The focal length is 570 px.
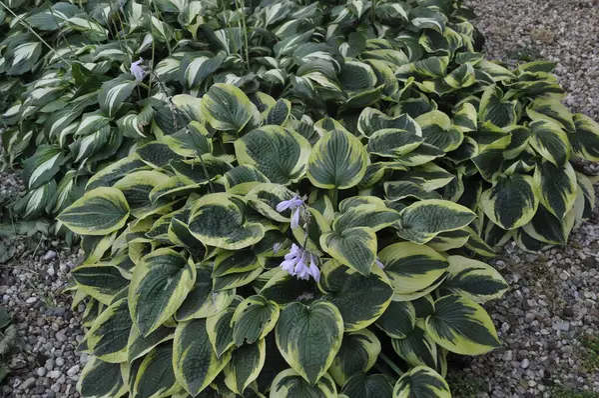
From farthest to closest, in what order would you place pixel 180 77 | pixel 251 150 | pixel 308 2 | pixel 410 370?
pixel 308 2
pixel 180 77
pixel 251 150
pixel 410 370

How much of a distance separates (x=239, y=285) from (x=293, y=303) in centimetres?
23

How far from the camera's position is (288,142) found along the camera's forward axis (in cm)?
246

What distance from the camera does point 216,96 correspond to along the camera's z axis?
2656 mm

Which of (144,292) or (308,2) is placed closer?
(144,292)

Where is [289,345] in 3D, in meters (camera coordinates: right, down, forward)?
(-0.03, 0.48, 1.90)

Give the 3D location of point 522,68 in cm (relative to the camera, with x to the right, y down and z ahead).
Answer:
(124, -72, 318)

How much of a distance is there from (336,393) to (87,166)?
1713 mm

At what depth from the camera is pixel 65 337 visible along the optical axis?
248 centimetres

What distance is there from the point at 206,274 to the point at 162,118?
98cm

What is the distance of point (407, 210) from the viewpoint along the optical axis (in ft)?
7.46

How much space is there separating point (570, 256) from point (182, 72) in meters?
2.07

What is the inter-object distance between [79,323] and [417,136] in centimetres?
171

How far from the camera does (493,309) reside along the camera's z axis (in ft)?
8.01

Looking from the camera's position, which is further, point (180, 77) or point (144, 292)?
point (180, 77)

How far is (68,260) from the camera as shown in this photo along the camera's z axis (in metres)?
2.81

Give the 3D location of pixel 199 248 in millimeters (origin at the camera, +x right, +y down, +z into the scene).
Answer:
(-392, 193, 2244)

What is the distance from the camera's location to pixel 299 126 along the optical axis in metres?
2.70

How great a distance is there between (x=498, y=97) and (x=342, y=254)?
151cm

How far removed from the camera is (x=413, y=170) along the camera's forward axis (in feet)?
8.46

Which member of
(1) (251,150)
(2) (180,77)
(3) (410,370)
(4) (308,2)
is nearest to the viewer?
(3) (410,370)

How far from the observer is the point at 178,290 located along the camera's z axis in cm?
204

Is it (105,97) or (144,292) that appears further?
(105,97)
